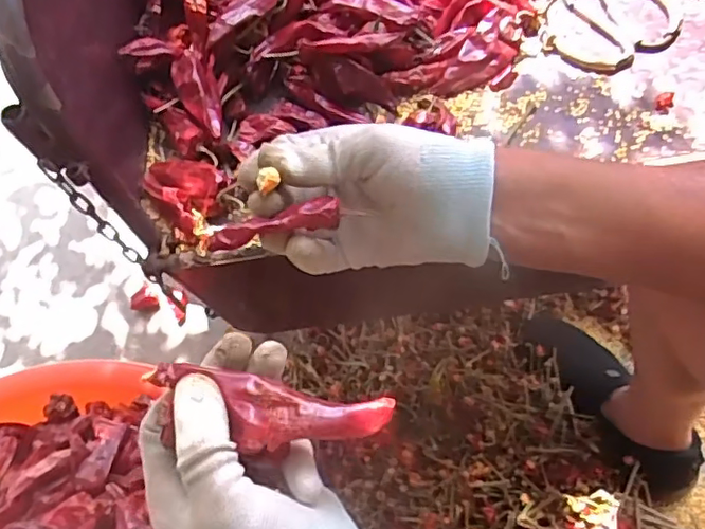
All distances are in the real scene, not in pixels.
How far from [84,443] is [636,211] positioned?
522 mm

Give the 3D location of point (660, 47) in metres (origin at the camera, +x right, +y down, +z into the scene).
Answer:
(0.259, -0.183, 0.529)

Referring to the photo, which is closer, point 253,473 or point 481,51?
point 253,473

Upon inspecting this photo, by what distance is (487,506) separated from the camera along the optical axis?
669mm

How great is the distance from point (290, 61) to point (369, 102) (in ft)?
0.268

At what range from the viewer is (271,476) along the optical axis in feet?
0.990

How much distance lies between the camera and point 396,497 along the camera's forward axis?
28.65 inches

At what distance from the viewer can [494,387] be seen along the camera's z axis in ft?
2.448

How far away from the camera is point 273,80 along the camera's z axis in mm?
590

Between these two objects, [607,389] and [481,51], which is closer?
[481,51]

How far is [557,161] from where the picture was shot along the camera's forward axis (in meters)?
0.331

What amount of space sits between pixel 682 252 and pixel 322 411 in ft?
0.675

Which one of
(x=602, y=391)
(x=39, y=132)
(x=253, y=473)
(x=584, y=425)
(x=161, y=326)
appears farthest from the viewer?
(x=161, y=326)

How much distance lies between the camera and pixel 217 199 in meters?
0.511

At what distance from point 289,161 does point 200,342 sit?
657mm

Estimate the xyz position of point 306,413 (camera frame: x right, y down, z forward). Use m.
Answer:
(-0.021, 0.067, 0.283)

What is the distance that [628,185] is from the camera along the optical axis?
1.079 feet

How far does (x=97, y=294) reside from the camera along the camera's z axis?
0.982 m

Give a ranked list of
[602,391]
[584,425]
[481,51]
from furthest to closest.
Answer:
[602,391] > [584,425] > [481,51]

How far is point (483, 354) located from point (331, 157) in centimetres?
51.3

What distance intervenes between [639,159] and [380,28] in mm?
237

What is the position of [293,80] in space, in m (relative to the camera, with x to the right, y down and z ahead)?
(-0.052, -0.163, 0.557)

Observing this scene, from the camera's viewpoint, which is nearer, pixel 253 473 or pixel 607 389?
pixel 253 473
